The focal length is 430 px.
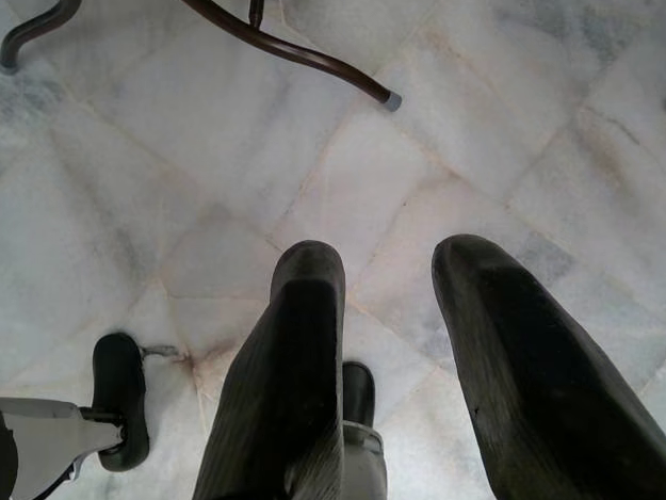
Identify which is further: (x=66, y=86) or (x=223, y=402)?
(x=66, y=86)

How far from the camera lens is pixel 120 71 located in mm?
651

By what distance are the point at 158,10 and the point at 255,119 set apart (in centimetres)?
22.8

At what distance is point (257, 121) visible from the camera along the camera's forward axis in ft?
2.120

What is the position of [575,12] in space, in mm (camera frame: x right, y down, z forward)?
(369, -361, 651)

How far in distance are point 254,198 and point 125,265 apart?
0.214 metres

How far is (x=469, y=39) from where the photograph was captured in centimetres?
64.9

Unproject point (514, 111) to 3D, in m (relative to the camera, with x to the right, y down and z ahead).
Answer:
(0.273, -0.209, 0.648)

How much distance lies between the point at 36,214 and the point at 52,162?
0.082 metres

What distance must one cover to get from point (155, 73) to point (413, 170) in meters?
0.418

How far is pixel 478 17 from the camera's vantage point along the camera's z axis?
0.649m

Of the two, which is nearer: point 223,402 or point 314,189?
point 223,402

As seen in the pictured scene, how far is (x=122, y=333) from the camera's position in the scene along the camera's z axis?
0.633 metres

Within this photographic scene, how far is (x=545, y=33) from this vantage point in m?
0.648

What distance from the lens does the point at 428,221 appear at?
2.100 feet

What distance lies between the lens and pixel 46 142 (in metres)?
0.647

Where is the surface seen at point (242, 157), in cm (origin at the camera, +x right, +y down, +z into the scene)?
(-13.5, -13.8, 64.4)

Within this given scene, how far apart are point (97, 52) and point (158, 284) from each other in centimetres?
36.5

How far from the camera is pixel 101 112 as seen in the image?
649mm

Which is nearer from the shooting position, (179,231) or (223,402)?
(223,402)

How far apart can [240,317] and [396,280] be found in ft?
0.770
